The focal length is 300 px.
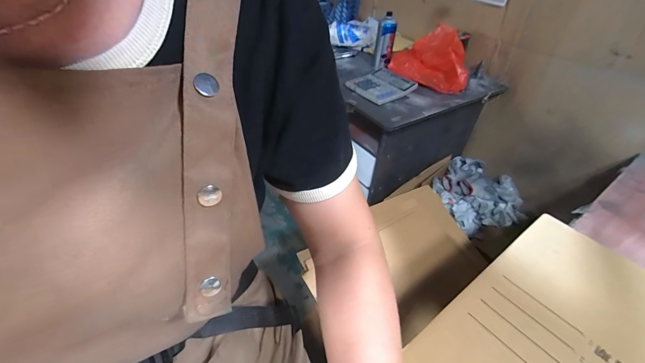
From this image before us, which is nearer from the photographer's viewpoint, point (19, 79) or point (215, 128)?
point (19, 79)

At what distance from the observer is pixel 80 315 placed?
0.552 ft

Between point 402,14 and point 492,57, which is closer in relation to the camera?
point 492,57

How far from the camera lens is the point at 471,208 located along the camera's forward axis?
116.5cm

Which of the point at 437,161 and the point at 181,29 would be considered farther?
the point at 437,161

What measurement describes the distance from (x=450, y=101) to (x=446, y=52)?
184 mm

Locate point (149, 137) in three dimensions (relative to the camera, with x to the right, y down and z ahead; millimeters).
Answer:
(-98, -25, 171)

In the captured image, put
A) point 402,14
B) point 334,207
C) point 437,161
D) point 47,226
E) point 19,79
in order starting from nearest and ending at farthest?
point 19,79 < point 47,226 < point 334,207 < point 437,161 < point 402,14

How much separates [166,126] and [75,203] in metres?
0.060

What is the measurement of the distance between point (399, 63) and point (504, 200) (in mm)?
679

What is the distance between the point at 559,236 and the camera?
0.568 m

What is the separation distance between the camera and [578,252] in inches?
21.14

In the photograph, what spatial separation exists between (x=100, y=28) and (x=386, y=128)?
2.629ft

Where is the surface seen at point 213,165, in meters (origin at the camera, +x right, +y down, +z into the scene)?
(-0.067, -0.010, 0.187)

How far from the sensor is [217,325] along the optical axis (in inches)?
12.21

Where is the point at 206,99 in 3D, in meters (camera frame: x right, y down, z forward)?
(-0.068, -0.048, 0.177)

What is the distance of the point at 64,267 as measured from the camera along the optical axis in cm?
15.8

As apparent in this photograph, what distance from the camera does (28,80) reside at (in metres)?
0.130

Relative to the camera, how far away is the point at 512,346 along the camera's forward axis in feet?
1.328

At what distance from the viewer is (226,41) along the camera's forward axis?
185 mm

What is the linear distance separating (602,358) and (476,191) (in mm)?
920

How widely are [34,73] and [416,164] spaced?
1.134 meters

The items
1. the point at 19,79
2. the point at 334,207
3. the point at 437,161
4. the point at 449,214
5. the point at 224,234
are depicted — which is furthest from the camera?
the point at 437,161
